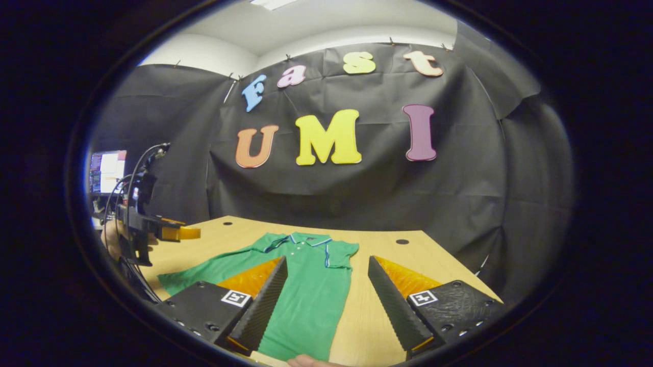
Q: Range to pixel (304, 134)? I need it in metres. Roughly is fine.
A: 0.83 metres
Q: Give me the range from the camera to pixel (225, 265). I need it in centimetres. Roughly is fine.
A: 37 centimetres
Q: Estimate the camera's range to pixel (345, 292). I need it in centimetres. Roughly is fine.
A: 31 centimetres
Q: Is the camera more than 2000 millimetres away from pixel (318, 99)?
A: No
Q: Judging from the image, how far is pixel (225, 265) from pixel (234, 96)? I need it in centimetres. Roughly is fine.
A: 144 centimetres
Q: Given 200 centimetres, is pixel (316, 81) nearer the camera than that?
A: Yes
